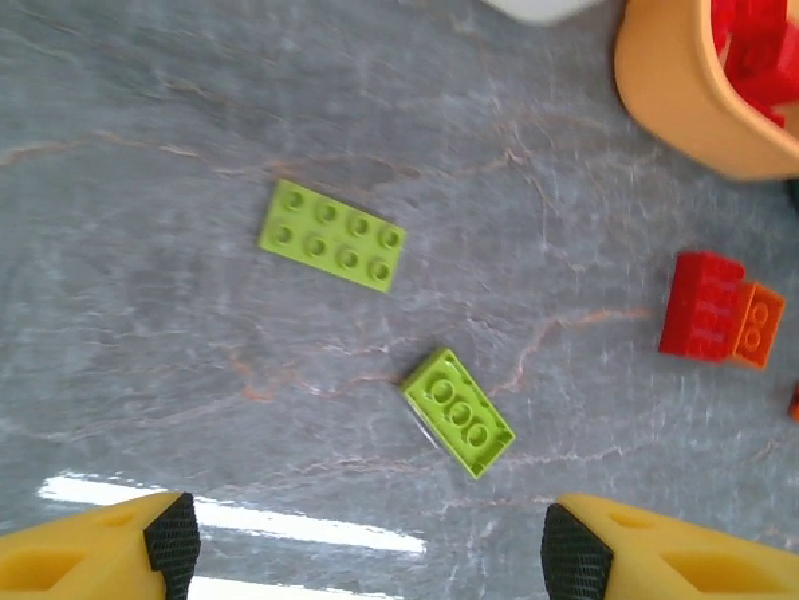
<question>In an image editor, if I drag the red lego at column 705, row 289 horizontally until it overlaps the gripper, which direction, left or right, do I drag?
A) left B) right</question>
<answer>A) left</answer>
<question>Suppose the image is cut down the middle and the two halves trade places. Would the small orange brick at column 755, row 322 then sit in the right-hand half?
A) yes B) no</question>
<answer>B) no</answer>
